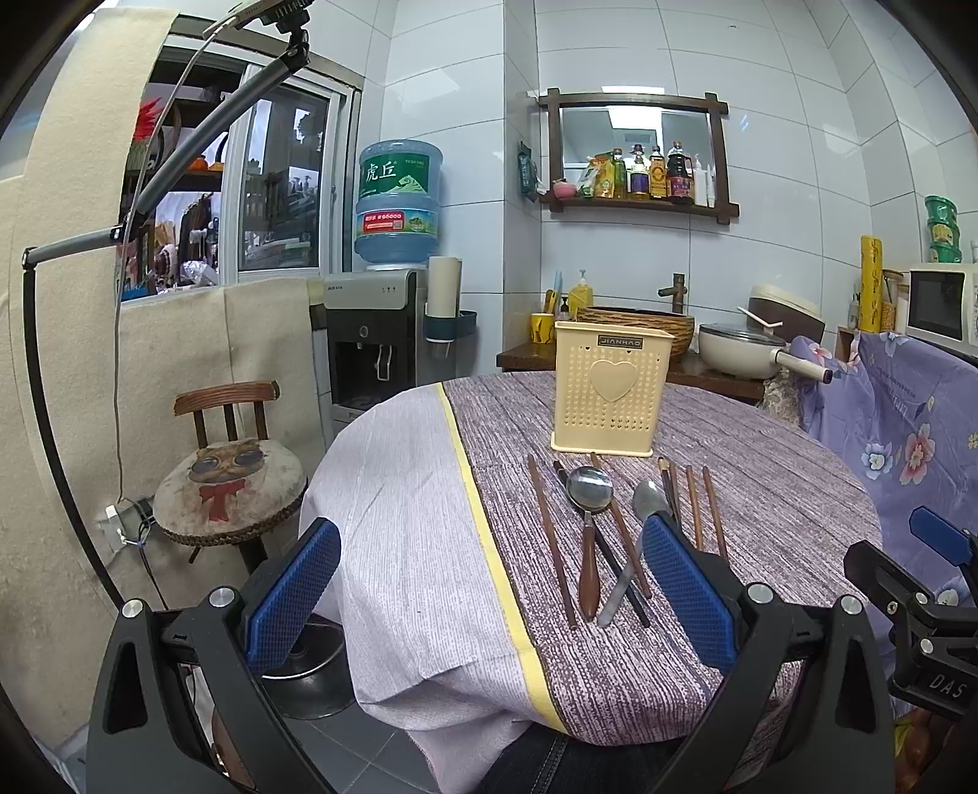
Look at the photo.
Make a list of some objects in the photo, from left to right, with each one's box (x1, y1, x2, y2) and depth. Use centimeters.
wooden chair: [154, 381, 307, 572]; 50.9 cm
black water dispenser: [324, 269, 456, 432]; 102.3 cm
blue water bottle: [354, 139, 443, 265]; 91.0 cm
yellow cup: [530, 313, 555, 344]; 130.5 cm
wooden framed mirror: [538, 88, 740, 225]; 116.3 cm
beige plastic utensil holder: [551, 322, 674, 457]; 41.7 cm
metal spoon: [566, 466, 613, 621]; 32.6 cm
yellow soap bottle: [568, 269, 594, 320]; 132.2 cm
woven basin: [577, 307, 695, 360]; 95.2 cm
metal spoon: [597, 479, 672, 627]; 32.5 cm
white cooking pot: [699, 325, 833, 384]; 82.4 cm

